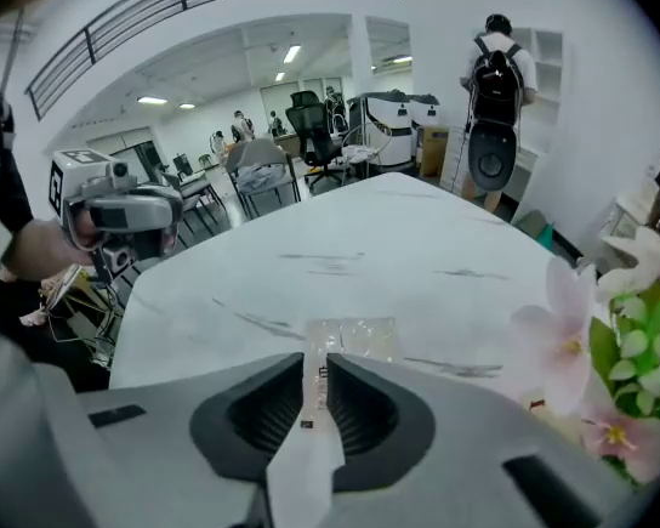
Query: Between the spot at (231, 296) and the spot at (360, 96), which is at greater depth?
Result: the spot at (360, 96)
Query: Between the spot at (215, 253) and the spot at (476, 291), which is at greater depth?
Result: the spot at (215, 253)
Query: I want to know how far the spot at (320, 308) is from the camera.
Result: 8.2 inches
Query: How far does the spot at (284, 306) sit from the spot at (320, 308)?
Result: 1.8 inches
Query: Say the depth of the spot at (239, 331).
Result: 7.7 inches
Query: Work out how far the spot at (284, 306) is from the camera's viewpoint.
Result: 8.5 inches
